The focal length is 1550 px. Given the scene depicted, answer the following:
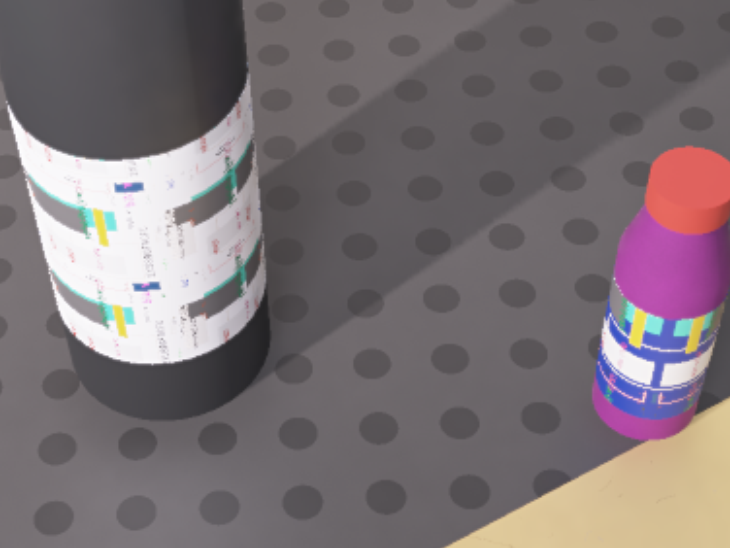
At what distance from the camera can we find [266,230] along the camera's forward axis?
714 mm

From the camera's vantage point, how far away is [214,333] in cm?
61.3

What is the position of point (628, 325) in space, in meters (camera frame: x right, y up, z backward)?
(0.099, -0.019, -0.592)

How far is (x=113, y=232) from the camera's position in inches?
21.84

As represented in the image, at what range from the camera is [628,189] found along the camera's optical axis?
0.729 m

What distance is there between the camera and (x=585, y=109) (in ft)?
2.504

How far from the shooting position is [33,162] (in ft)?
1.794

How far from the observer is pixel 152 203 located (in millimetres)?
545

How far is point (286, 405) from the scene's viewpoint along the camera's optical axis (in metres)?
0.650

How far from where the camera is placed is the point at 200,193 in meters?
0.552
